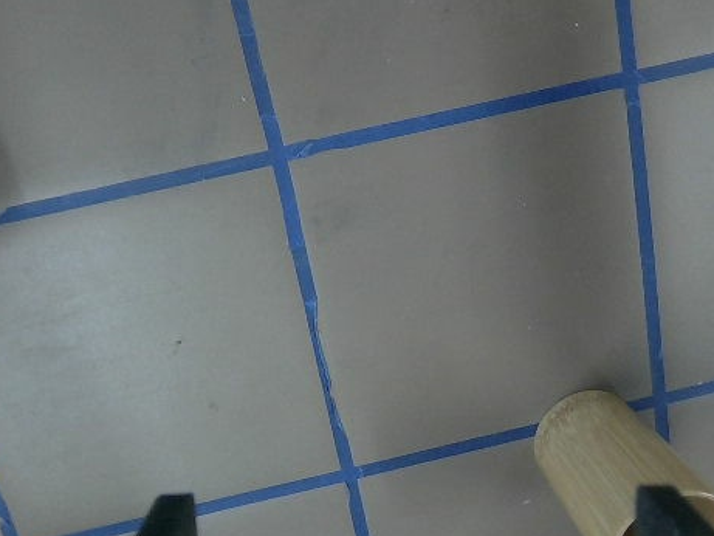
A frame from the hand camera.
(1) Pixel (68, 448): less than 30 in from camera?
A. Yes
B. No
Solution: A.
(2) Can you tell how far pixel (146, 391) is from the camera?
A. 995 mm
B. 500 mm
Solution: B.
